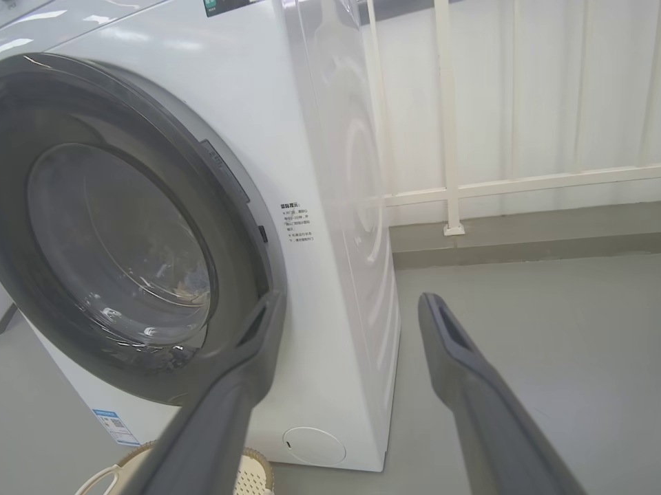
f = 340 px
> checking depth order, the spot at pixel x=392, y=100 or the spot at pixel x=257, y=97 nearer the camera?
spot at pixel x=257, y=97
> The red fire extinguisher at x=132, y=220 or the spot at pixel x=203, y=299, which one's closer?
not in the image
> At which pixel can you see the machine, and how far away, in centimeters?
x=329, y=137, 40.3 cm
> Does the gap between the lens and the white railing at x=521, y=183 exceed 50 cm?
yes
